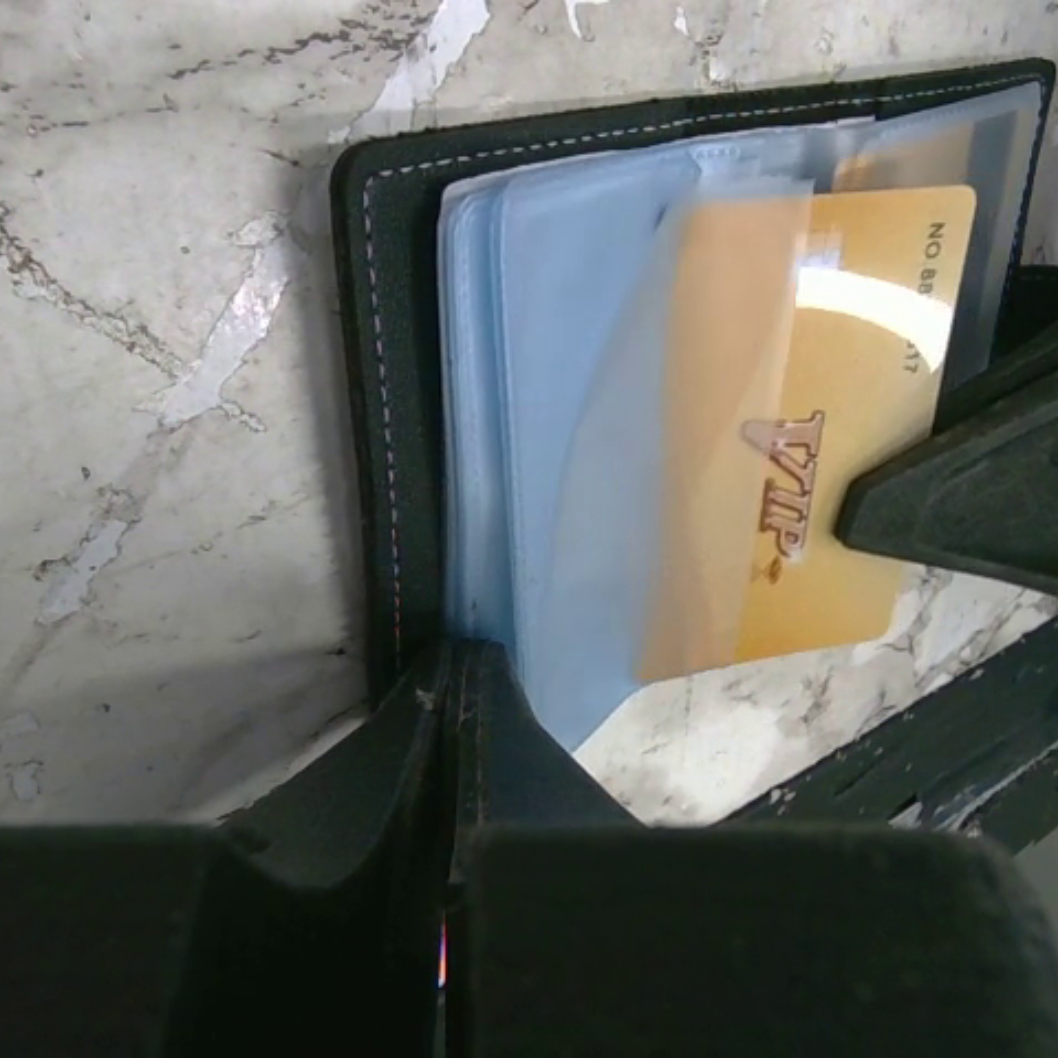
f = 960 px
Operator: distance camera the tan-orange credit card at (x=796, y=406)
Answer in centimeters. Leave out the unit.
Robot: 15.7
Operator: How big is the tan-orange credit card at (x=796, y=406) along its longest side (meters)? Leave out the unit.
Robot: 0.082
